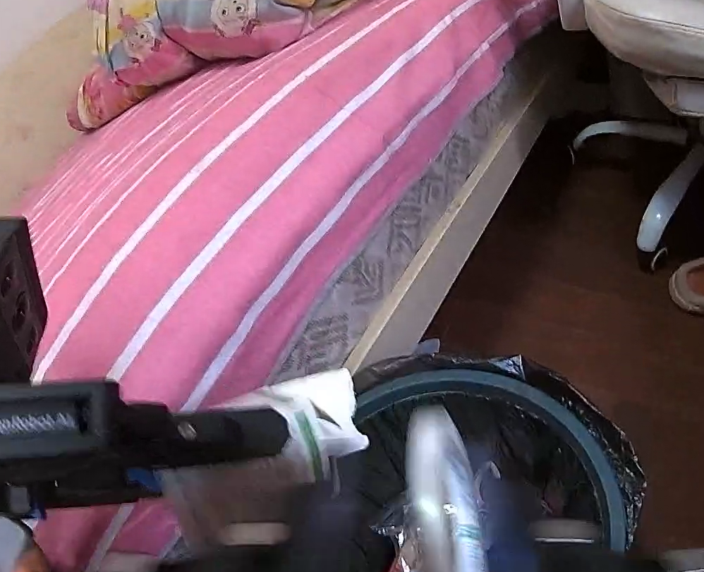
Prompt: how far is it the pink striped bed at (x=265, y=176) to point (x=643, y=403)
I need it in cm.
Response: 56.6 centimeters

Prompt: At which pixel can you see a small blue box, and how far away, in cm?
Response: I can't spot any small blue box.

